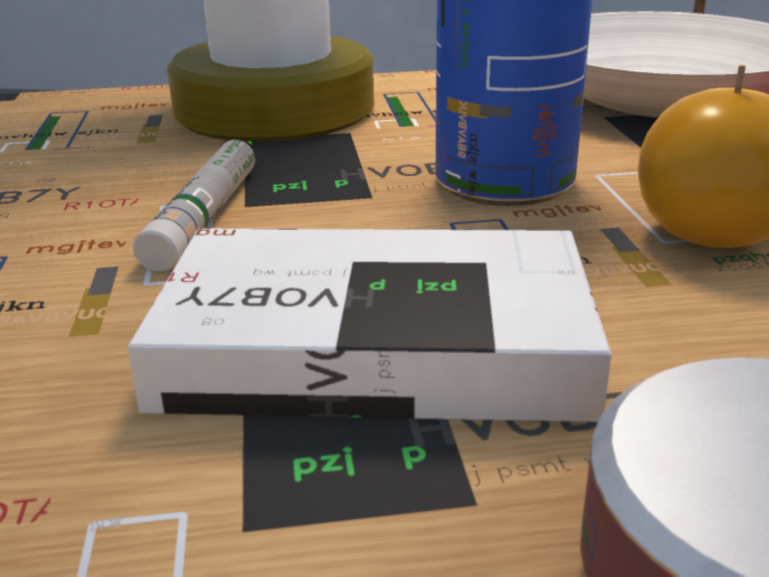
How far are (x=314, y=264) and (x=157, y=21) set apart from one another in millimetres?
3495

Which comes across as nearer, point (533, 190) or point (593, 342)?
point (593, 342)

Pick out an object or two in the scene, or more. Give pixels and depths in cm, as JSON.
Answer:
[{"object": "marker", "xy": [193, 207], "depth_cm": 35.0}]

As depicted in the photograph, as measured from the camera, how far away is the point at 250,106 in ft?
1.495

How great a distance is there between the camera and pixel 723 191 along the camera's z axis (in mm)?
309

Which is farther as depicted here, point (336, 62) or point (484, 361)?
point (336, 62)

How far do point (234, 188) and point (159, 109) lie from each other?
0.167 m

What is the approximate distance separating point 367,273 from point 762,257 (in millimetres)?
164

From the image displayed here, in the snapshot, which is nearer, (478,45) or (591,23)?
(478,45)

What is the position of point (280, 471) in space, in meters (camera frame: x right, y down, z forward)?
(-0.028, 0.049, 0.229)

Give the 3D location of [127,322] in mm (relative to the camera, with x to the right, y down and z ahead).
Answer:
(-90, 12, 299)

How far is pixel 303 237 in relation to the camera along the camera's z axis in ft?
0.990

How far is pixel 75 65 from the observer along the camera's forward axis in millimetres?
3635

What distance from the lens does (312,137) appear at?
0.474 m

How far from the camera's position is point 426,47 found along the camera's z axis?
10.988 ft

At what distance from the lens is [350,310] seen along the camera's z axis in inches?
10.06

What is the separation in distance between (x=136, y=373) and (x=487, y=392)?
0.328 feet

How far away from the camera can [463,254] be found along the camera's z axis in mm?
287
